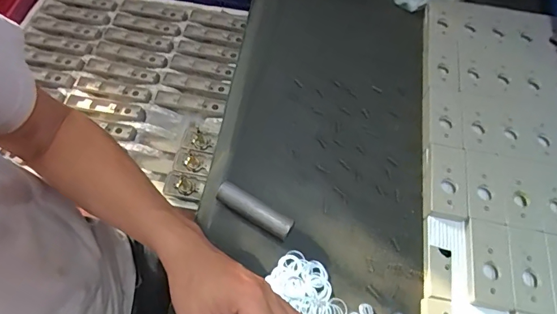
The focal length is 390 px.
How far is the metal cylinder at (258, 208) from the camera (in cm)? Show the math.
Opposite edges: (218, 189), (289, 231)
True span ≈ 9.5 cm
Span in the image = √((289 − 218)² + (231 − 189)²) = 82 px
Depth = focal length × true span ÷ span in the image = 390 × 9.5 ÷ 82 = 45.2 cm
